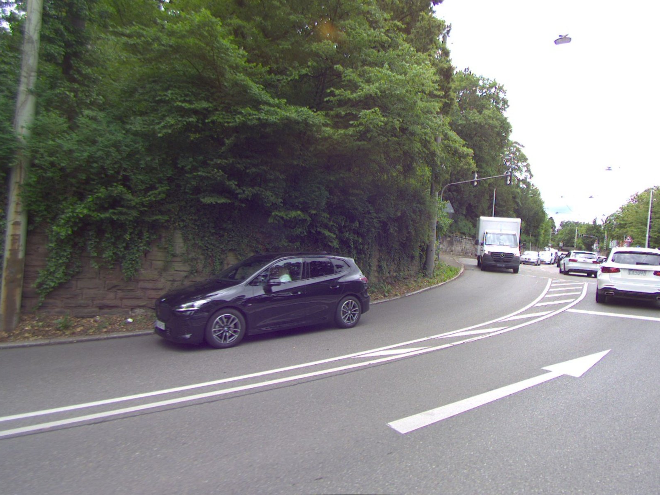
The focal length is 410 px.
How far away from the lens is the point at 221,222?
9.95 m

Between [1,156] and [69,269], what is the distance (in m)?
2.25

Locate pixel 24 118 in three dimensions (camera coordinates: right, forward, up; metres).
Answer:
(-5.62, 7.89, 2.30)

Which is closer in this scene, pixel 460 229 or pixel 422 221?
pixel 422 221

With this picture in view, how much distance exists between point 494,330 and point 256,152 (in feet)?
21.0

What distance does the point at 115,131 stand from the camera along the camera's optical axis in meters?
8.20

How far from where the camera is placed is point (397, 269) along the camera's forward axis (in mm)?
15093

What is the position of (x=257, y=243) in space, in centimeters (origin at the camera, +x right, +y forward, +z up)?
(-186, 1068, 10)

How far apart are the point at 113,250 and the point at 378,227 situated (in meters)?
7.84

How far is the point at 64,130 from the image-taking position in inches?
353

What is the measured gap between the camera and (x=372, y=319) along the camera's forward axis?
8815 mm

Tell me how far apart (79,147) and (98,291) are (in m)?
2.79

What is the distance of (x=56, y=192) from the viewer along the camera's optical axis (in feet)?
27.3

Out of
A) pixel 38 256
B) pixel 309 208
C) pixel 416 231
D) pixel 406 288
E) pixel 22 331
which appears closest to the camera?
pixel 22 331

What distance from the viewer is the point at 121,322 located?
28.0 ft

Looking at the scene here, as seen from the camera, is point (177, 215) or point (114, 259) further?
point (177, 215)

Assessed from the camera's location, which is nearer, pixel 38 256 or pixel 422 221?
pixel 38 256

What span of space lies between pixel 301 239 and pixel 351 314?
3479mm

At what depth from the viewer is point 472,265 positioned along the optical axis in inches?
891

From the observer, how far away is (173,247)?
950 centimetres

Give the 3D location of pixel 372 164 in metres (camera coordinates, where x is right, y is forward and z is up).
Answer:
(1.55, 14.57, 2.87)

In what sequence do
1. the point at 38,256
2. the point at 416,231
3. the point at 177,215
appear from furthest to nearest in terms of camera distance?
the point at 416,231 > the point at 177,215 > the point at 38,256

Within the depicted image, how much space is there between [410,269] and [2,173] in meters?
12.7
